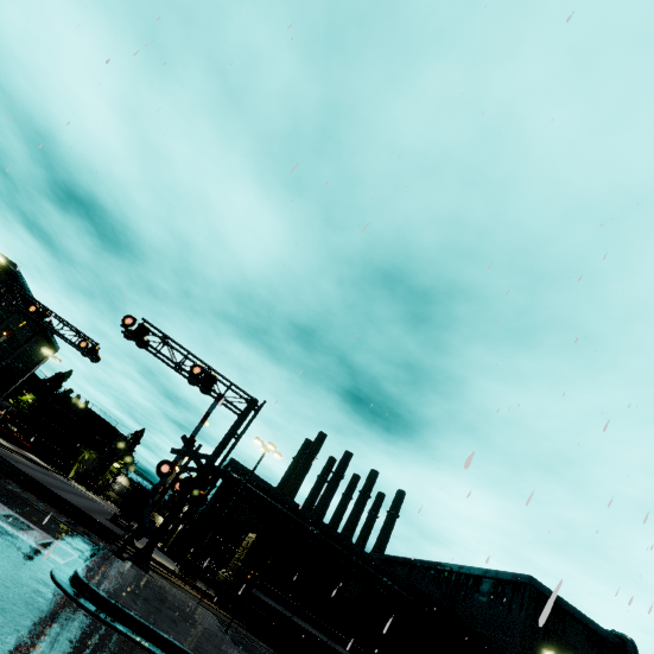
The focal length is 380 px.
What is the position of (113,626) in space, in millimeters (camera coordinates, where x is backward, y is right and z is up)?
(-6790, -4132, -5784)

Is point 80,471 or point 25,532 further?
point 80,471

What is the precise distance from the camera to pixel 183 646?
747cm

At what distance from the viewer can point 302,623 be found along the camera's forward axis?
21.2 meters

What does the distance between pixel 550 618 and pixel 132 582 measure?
43.3 meters

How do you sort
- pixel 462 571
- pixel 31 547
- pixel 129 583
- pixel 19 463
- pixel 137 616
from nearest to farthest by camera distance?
pixel 137 616 < pixel 31 547 < pixel 129 583 < pixel 19 463 < pixel 462 571

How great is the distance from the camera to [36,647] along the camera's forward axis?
4.40 meters

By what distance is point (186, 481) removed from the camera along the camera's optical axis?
51.2ft

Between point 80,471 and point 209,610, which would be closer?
point 209,610

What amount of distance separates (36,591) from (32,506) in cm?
1087

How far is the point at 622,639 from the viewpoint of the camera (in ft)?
124

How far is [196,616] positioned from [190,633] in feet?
12.4

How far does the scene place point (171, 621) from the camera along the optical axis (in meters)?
9.13

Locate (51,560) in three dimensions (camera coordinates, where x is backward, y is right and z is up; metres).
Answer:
(-8.58, -6.70, -5.70)

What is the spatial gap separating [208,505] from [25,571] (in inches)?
1336

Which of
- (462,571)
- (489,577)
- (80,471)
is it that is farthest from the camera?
(80,471)

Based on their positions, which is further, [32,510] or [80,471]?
[80,471]

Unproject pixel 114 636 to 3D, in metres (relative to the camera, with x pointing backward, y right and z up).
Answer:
(-6.49, -3.94, -5.74)

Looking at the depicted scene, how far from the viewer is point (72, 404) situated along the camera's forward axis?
7517 cm

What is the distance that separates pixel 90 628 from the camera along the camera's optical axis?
6.14 meters

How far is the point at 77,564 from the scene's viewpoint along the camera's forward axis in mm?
9537

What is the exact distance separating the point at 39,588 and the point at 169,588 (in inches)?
402

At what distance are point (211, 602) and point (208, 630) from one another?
8.70 meters
